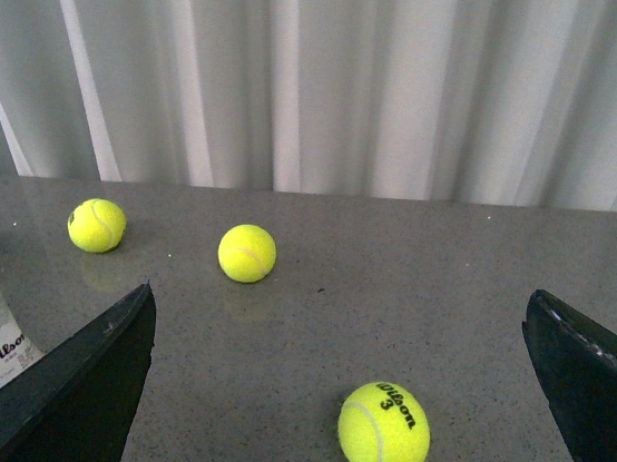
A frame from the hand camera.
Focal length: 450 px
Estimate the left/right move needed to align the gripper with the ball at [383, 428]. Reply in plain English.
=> The off-center distance of the ball at [383, 428] from the gripper centerline is 0.052 m to the right.
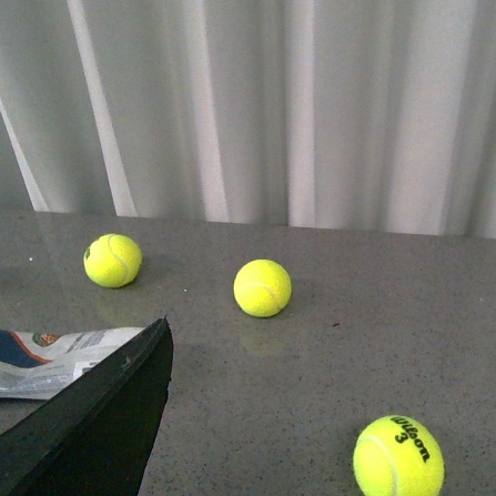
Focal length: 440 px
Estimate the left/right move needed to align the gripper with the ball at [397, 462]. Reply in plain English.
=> The off-center distance of the ball at [397, 462] from the gripper centerline is 0.051 m to the right.
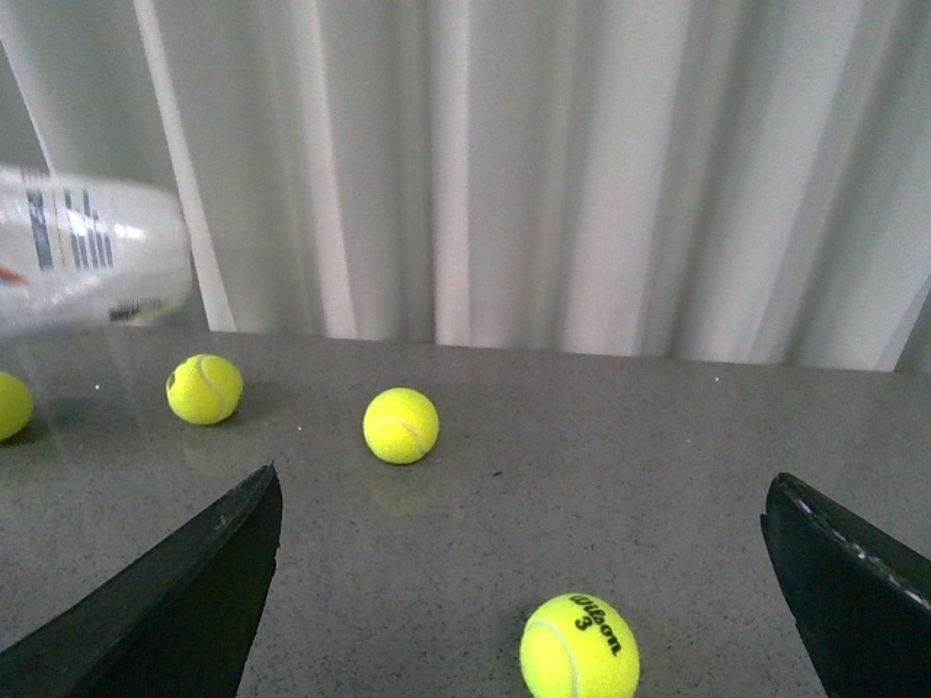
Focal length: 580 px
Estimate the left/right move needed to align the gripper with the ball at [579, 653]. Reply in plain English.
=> The off-center distance of the ball at [579, 653] from the gripper centerline is 0.053 m to the right.
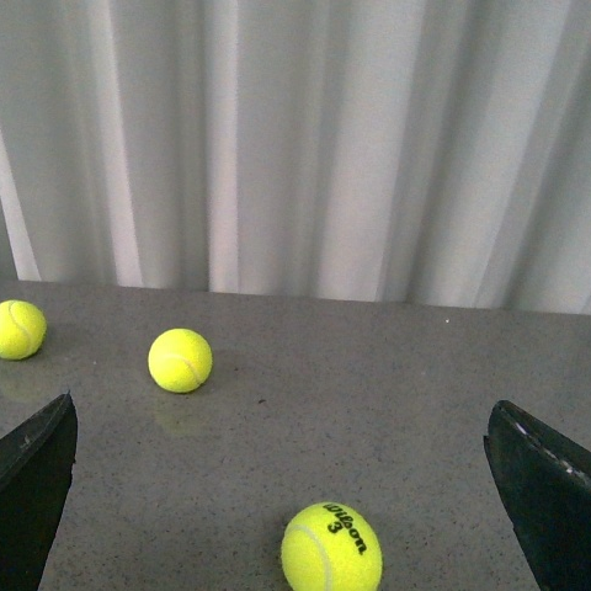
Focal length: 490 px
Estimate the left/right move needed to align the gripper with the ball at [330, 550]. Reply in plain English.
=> The off-center distance of the ball at [330, 550] from the gripper centerline is 0.053 m to the right.
